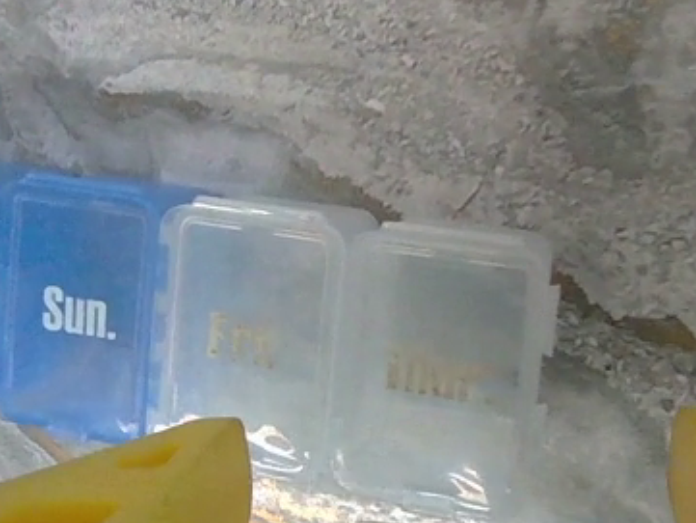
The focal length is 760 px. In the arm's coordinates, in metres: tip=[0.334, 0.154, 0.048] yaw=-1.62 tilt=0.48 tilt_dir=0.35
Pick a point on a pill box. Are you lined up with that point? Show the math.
Pill box: pixel (199, 317)
Going straight down, the gripper lands at: (485, 398)
Error right in the image ~ -0.042 m
Error up in the image ~ 0.013 m
Image right, in the arm's axes = (cos(yaw), sin(yaw)) = (cos(-1.62), sin(-1.62)) = (-0.049, -0.999)
Image up, in the arm's axes = (-sin(yaw), cos(yaw)) = (0.999, -0.049)
Move = error right * image right + error up * image up = -0.042 * (-0.049, -0.999) + 0.013 * (0.999, -0.049) = (0.015, 0.041) m
Target = tip + move = (0.334, 0.154) + (0.015, 0.041) = (0.349, 0.195) m
Distance to move = sqrt(0.015**2 + 0.041**2) = 0.044 m
Lined up (within 0.02 m)? 0.044 >= 0.02, so no
